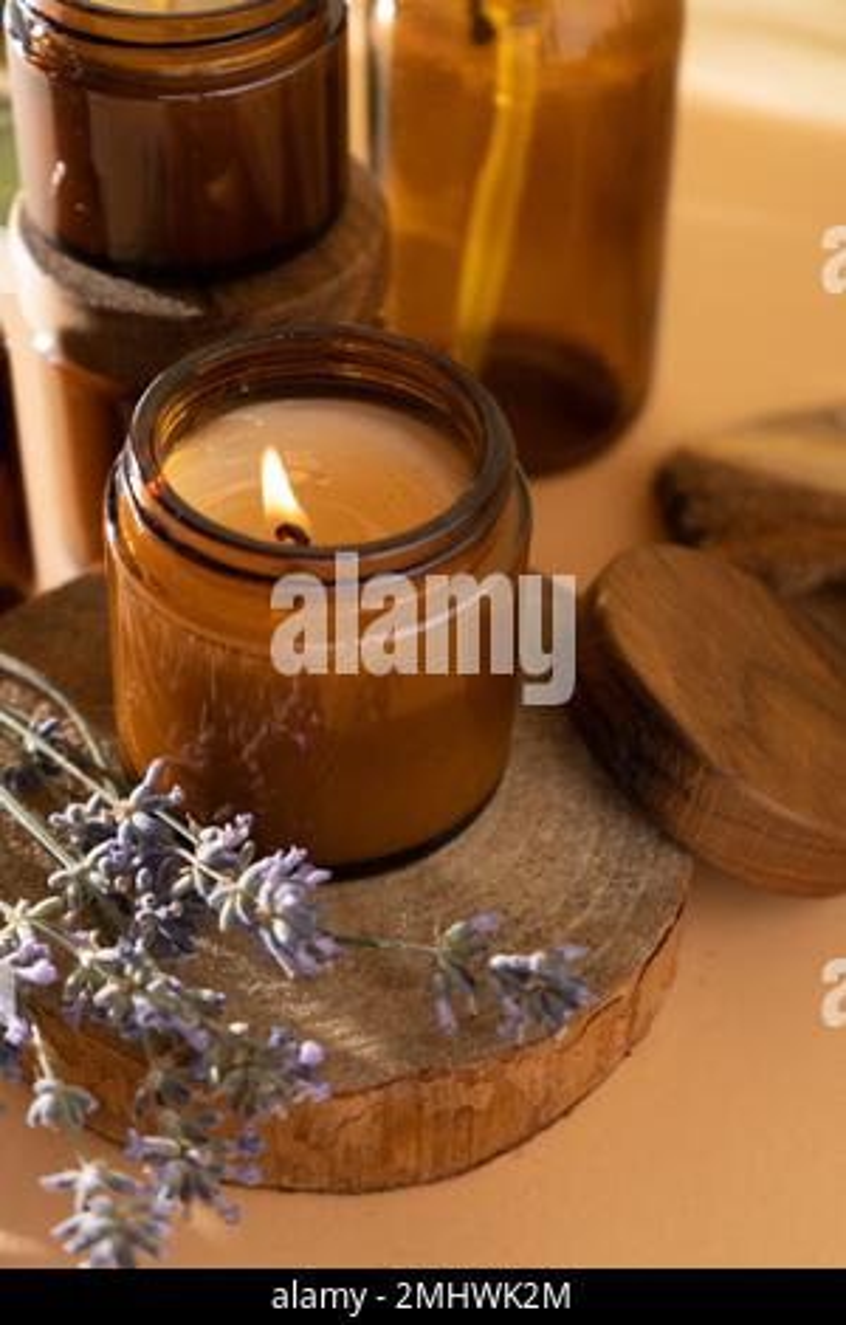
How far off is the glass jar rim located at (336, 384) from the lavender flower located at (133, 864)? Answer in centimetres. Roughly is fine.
10 cm.
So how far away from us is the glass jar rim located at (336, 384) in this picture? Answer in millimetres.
658 mm.
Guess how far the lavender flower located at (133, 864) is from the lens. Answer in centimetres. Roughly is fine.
61 cm.
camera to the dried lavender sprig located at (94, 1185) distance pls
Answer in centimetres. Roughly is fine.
57 cm.
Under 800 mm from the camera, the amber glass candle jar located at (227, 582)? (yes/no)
Yes.
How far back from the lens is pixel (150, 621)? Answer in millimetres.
628 mm.
